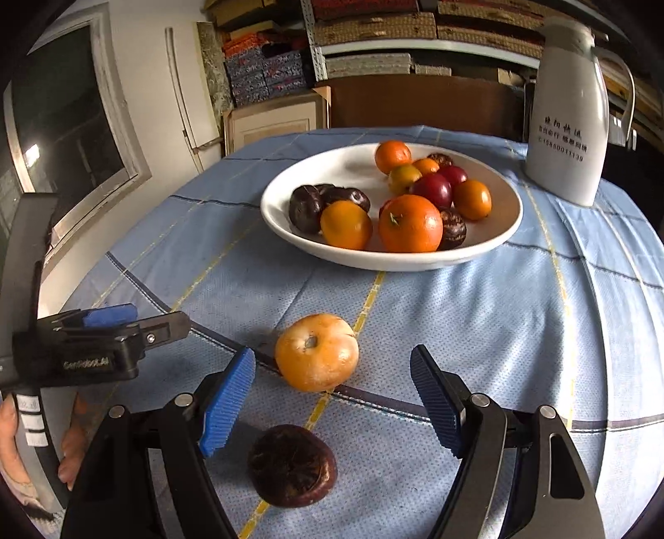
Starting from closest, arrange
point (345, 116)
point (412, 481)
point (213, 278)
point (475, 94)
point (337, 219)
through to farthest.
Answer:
point (412, 481) < point (337, 219) < point (213, 278) < point (475, 94) < point (345, 116)

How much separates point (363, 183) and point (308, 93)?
3.385 feet

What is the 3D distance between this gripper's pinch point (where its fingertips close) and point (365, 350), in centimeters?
2.7

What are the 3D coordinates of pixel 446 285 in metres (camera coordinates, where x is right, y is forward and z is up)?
(0.082, 0.173, -0.002)

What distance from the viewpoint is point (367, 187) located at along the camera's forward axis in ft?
0.92

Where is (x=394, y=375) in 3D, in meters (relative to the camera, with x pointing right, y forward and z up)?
(0.034, 0.134, -0.052)

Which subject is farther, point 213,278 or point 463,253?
point 213,278

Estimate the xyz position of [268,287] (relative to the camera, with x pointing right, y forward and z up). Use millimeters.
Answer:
(-51, 197, -4)

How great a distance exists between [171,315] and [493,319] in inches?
8.36

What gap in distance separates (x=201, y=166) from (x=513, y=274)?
1525 mm

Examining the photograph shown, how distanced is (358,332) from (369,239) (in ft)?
0.22

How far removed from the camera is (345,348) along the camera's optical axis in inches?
4.80

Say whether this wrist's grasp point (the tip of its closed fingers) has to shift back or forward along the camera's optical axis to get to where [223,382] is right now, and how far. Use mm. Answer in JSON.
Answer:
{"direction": "back", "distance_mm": 47}

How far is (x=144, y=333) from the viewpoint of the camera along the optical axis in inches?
4.56

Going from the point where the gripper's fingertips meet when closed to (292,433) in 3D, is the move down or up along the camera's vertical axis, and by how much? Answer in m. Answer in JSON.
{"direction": "down", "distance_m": 0.031}

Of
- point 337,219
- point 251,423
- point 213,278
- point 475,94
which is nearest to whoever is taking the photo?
point 251,423

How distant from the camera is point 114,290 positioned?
0.23m

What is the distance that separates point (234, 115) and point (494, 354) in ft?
5.11

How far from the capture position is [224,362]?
6.08 inches

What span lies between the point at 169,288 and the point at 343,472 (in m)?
0.23

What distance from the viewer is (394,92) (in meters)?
0.86

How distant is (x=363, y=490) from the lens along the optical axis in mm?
92

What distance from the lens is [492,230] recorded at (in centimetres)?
18.0

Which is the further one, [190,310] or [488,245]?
[190,310]

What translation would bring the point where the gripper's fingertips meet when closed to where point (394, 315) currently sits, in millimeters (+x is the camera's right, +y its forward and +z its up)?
(38, 33, 15)

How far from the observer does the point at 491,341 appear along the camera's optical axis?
0.14 m

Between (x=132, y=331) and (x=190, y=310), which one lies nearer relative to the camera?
(x=132, y=331)
